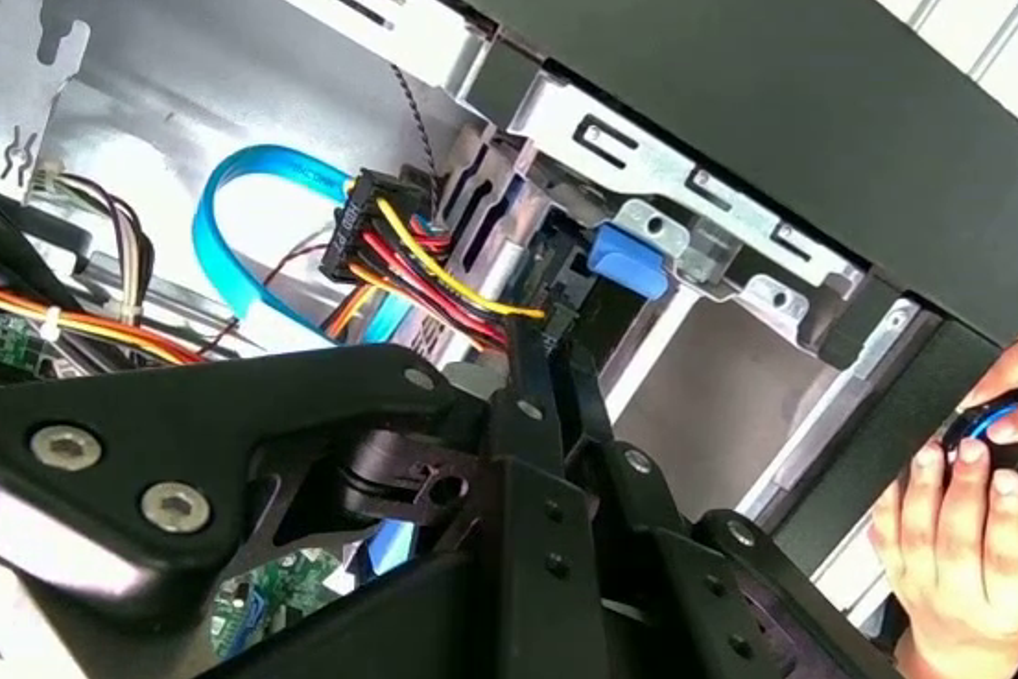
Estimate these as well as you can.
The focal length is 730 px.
camera-to-blue bracket at (626, 264) distance - 14.8 centimeters
longest extent of the blue bracket at (626, 264) - 1.9 centimeters
